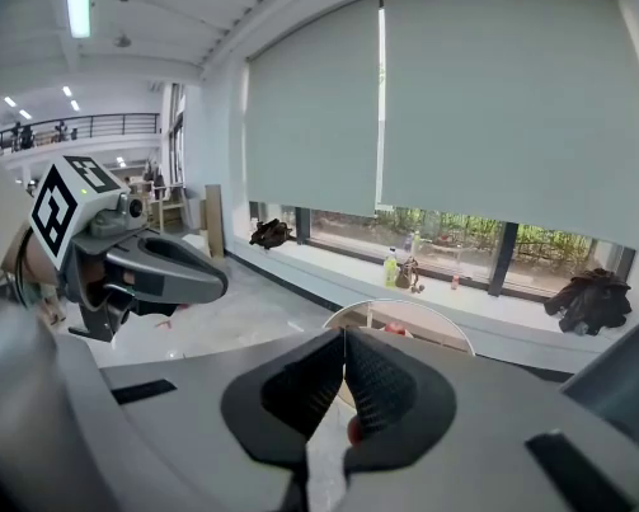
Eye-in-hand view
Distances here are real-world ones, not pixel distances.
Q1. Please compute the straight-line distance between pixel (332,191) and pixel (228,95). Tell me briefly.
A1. Somewhere around 2.01 m.

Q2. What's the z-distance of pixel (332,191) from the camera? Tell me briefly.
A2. I'd say 1.58 m.

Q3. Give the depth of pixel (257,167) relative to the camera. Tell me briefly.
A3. 2.18 m or so.

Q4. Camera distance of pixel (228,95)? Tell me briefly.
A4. Looks like 1.89 m.

